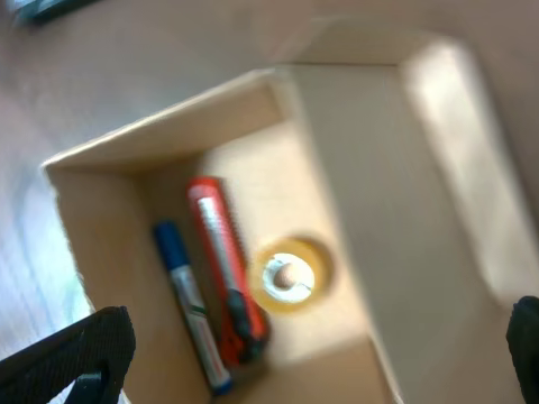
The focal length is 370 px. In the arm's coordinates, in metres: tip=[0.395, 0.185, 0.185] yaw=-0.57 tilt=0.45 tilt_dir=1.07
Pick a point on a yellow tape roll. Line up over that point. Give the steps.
Yellow tape roll: pixel (286, 273)
Going straight down, the gripper lands at: (317, 251)
Gap right in the image ≈ -0.023 m
Gap up in the image ≈ -0.017 m
Image right, in the arm's axes = (cos(yaw), sin(yaw)) = (cos(-0.57), sin(-0.57)) = (0.842, -0.540)
Image up, in the arm's axes = (-sin(yaw), cos(yaw)) = (0.540, 0.842)
Move = gap right · image right + gap up · image up = -0.023 · (0.842, -0.540) + (-0.017) · (0.540, 0.842) = (-0.029, -0.002) m
Goal = tip + move = (0.395, 0.185) + (-0.029, -0.002) = (0.366, 0.183) m
Distance to move = √((-0.029)² + (-0.002)²) = 0.029 m
Lined up before the move (within 0.02 m)? 0.029 ≥ 0.02, so no
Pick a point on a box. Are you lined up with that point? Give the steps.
Box: pixel (347, 138)
Going straight down, the gripper lands at: (317, 251)
Gap right in the image ≈ 0.019 m
Gap up in the image ≈ 0.075 m
Image right, in the arm's axes = (cos(yaw), sin(yaw)) = (cos(-0.57), sin(-0.57)) = (0.842, -0.540)
Image up, in the arm's axes = (-sin(yaw), cos(yaw)) = (0.540, 0.842)
Move = gap right · image right + gap up · image up = 0.019 · (0.842, -0.540) + 0.075 · (0.540, 0.842) = (0.056, 0.053) m
Goal = tip + move = (0.395, 0.185) + (0.056, 0.053) = (0.451, 0.238) m
Distance to move = √(0.056² + 0.053²) = 0.077 m
Lined up (within 0.02 m)? 0.077 ≥ 0.02, so no
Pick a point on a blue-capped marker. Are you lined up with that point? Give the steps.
Blue-capped marker: pixel (167, 237)
Going straight down, the gripper lands at: (317, 251)
Gap right in the image ≈ -0.117 m
Gap up in the image ≈ 0.009 m
Image right, in the arm's axes = (cos(yaw), sin(yaw)) = (cos(-0.57), sin(-0.57)) = (0.842, -0.540)
Image up, in the arm's axes = (-sin(yaw), cos(yaw)) = (0.540, 0.842)
Move = gap right · image right + gap up · image up = -0.117 · (0.842, -0.540) + 0.009 · (0.540, 0.842) = (-0.094, 0.071) m
Goal = tip + move = (0.395, 0.185) + (-0.094, 0.071) = (0.301, 0.256) m
Distance to move = √((-0.094)² + 0.071²) = 0.118 m
Lined up (within 0.02 m)? 0.118 ≥ 0.02, so no
